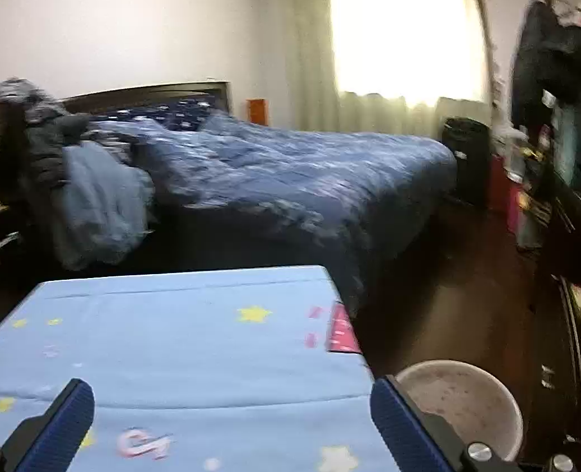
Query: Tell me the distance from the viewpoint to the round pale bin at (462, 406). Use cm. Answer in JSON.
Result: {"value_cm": 47.4}
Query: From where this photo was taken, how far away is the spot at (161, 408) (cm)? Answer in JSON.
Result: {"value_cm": 30.6}
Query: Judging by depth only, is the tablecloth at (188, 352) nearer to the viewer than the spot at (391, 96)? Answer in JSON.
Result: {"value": true}
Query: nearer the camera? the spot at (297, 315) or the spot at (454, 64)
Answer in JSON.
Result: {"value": "spot at (297, 315)"}
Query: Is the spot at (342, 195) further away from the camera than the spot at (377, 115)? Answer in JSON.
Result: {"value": false}
